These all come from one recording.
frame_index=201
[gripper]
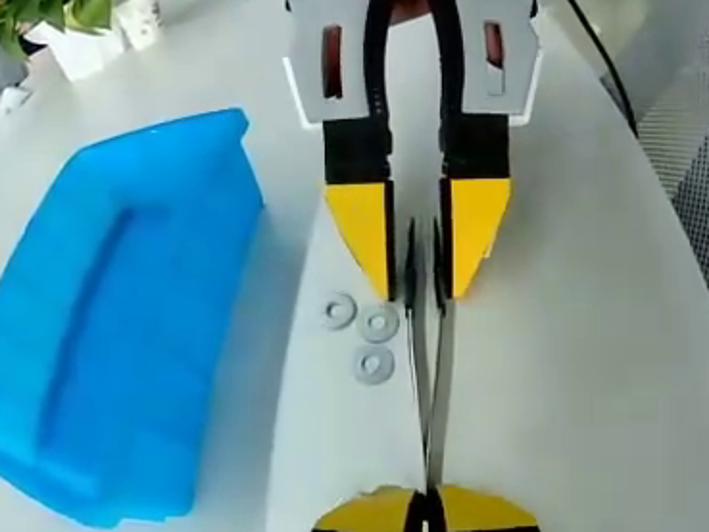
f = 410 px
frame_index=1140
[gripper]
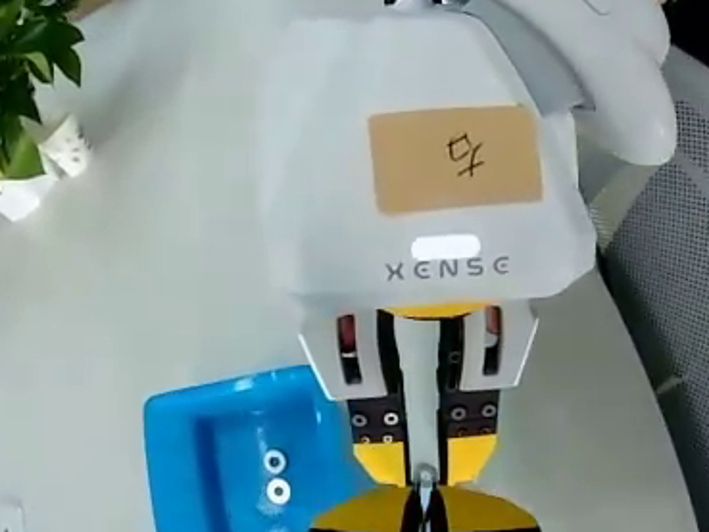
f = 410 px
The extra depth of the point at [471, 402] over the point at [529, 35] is 91 mm.
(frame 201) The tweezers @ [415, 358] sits 143 mm from the camera.
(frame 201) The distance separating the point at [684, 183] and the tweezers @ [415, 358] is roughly 214 mm.
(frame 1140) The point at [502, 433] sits 225 mm from the camera.
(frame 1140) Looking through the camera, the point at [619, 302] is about 288 mm away.
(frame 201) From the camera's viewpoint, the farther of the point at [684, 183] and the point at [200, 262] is the point at [684, 183].
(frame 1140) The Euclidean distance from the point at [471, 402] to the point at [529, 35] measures 129 mm.
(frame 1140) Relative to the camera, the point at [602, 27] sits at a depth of 45 mm.
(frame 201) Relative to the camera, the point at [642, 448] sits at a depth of 105 mm.
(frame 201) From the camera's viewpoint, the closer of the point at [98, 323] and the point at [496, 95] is the point at [496, 95].
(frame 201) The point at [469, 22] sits 111 mm from the camera.
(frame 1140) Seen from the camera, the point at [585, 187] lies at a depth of 305 mm.
